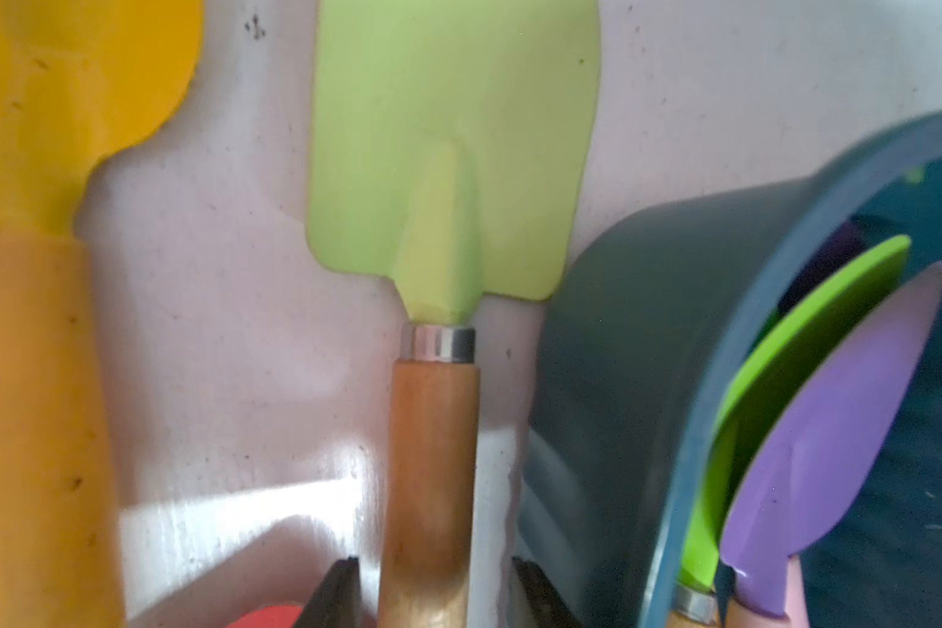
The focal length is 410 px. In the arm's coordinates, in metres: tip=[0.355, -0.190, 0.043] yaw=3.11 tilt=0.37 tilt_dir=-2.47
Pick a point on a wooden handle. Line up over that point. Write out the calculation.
Wooden handle: at (431, 475)
Where the gripper would land: (430, 582)
Gap right in the picture ≈ 0.002 m
Gap up in the picture ≈ 0.023 m
Picture right, in the arm's axes = (cos(yaw), sin(yaw)) = (cos(3.11), sin(3.11)) = (-1.000, 0.032)
Picture up, in the arm's axes = (-sin(yaw), cos(yaw)) = (-0.032, -1.000)
Move = gap right * picture right + gap up * picture up = 0.002 * (-1.000, 0.032) + 0.023 * (-0.032, -1.000) = (-0.003, -0.023) m
Target = tip + move = (0.355, -0.190) + (-0.003, -0.023) = (0.352, -0.213) m
Length of the move = sqrt((-0.003)^2 + (-0.023)^2) = 0.023 m
Lined up before the move (within 0.02 m)? 0.023 >= 0.02, so no
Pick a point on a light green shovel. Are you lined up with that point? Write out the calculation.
Light green shovel: at (453, 153)
Where the gripper would land: (430, 582)
Gap right in the picture ≈ 0.014 m
Gap up in the picture ≈ 0.093 m
Picture right, in the arm's axes = (cos(yaw), sin(yaw)) = (cos(3.11), sin(3.11)) = (-1.000, 0.032)
Picture up, in the arm's axes = (-sin(yaw), cos(yaw)) = (-0.032, -1.000)
Move = gap right * picture right + gap up * picture up = 0.014 * (-1.000, 0.032) + 0.093 * (-0.032, -1.000) = (-0.017, -0.093) m
Target = tip + move = (0.355, -0.190) + (-0.017, -0.093) = (0.338, -0.283) m
Length of the move = sqrt((-0.017)^2 + (-0.093)^2) = 0.095 m
Lined up (within 0.02 m)? 0.095 >= 0.02, so no
